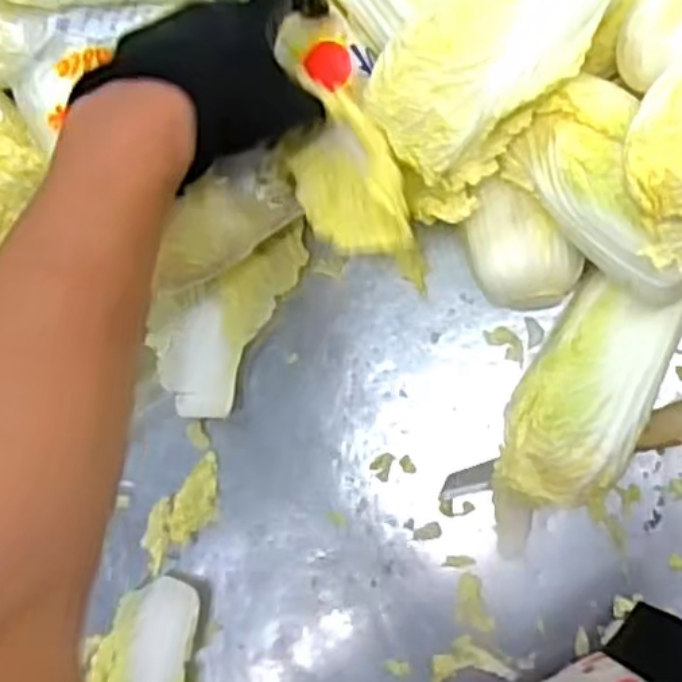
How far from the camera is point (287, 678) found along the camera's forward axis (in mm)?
559

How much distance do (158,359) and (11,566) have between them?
0.290m

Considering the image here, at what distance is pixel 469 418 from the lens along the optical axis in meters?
0.543

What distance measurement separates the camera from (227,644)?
1.862 feet

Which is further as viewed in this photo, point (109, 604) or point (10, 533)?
point (109, 604)

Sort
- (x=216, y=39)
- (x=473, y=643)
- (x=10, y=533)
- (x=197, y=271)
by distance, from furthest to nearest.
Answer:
(x=473, y=643), (x=197, y=271), (x=216, y=39), (x=10, y=533)

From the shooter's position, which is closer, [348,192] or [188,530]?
[348,192]

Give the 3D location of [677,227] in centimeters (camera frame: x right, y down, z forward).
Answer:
(15.6, -5.3, 38.1)

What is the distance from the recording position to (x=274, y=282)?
0.563 m

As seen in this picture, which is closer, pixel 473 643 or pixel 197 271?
pixel 197 271

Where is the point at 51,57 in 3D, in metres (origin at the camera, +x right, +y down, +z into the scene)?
(-0.148, -0.149, 0.471)

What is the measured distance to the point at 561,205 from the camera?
0.446m

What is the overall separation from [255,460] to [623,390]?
242mm

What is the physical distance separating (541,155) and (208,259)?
18.7 cm

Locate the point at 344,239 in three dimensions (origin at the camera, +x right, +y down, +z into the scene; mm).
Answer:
(3, -57, 480)

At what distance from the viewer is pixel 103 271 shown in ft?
1.151

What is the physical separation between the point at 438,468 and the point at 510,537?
0.061 meters

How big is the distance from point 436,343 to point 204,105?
0.215 metres

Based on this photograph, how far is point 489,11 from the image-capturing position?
1.414 ft

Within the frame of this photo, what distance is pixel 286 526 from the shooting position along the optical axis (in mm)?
566

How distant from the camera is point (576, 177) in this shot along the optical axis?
43.1 centimetres

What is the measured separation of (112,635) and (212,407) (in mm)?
149

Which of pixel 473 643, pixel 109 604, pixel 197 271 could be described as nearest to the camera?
pixel 197 271
